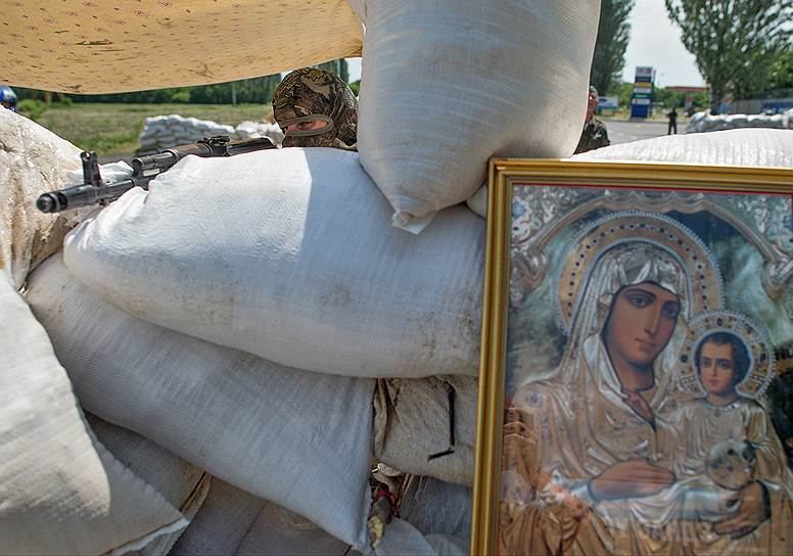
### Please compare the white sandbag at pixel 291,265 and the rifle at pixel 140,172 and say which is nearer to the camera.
the white sandbag

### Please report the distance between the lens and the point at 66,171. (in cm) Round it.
199 cm

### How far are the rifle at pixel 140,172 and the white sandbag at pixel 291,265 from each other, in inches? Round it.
20 in

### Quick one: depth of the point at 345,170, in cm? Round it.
182 cm

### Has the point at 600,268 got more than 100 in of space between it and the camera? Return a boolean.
false

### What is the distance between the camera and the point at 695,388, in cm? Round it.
157 cm

